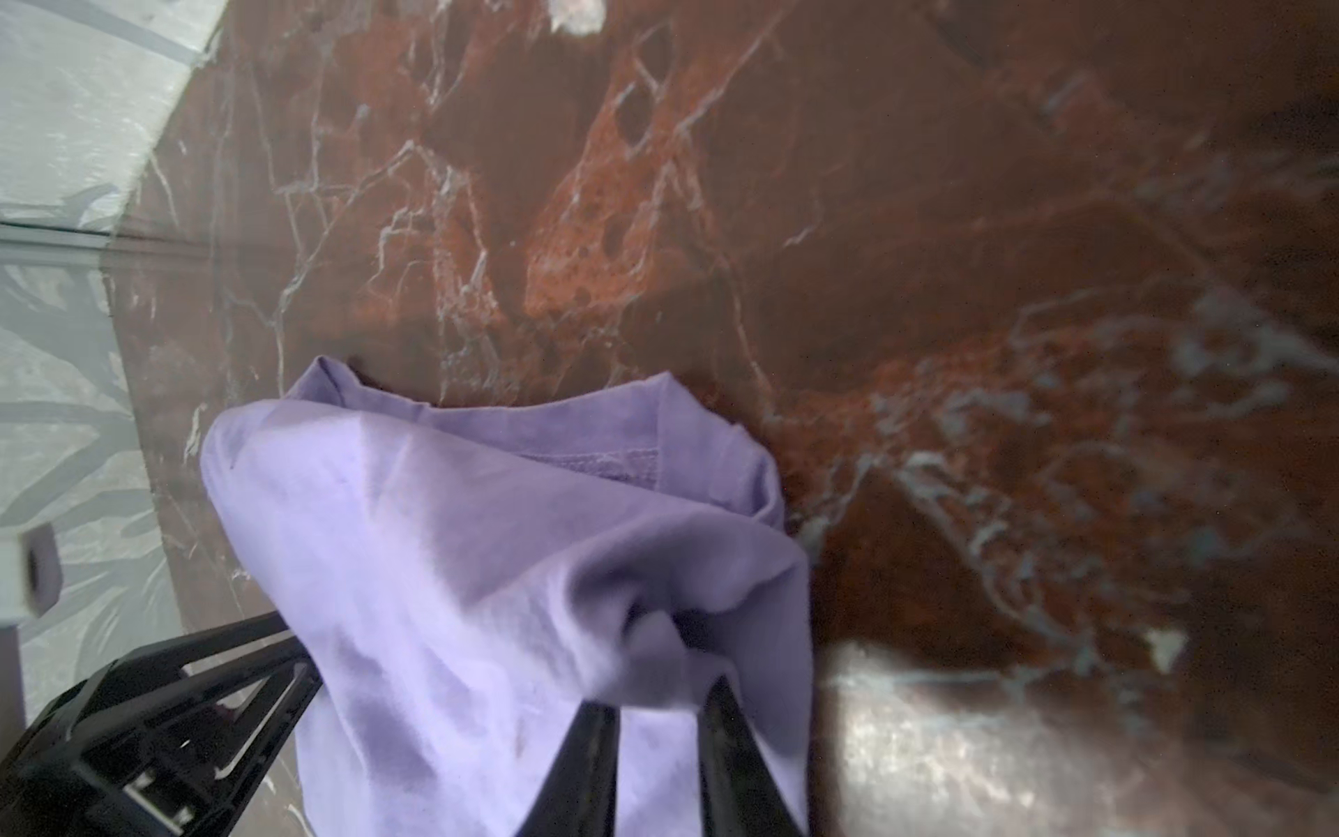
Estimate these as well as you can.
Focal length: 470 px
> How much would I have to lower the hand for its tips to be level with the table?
3 centimeters.
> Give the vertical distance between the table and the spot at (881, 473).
0 centimeters.
